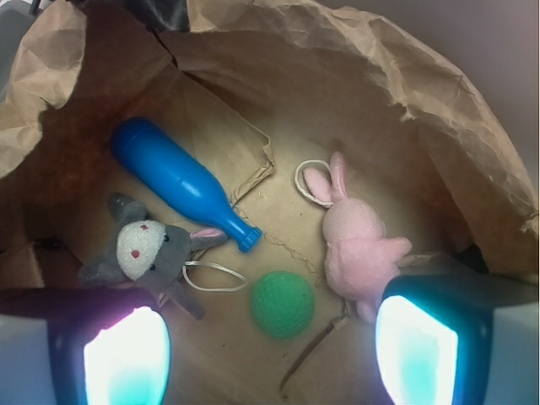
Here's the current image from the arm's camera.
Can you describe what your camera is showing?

My camera is looking down at a few small toys and a bottle lying inside crumpled brown packaging, with my glowing gripper fingers at the bottom corners.

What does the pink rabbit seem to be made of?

Soft plush fabric

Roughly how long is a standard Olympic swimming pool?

50 metres

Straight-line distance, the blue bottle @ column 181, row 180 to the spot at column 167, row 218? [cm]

roughly 2.9 centimeters

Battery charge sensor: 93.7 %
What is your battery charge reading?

93.7 %

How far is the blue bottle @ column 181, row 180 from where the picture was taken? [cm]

roughly 15.5 centimeters

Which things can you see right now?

I can see a blue bottle, a grey plush toy, a pink plush rabbit and a green ball in a brown paper bag, plus my two gripper fingers.

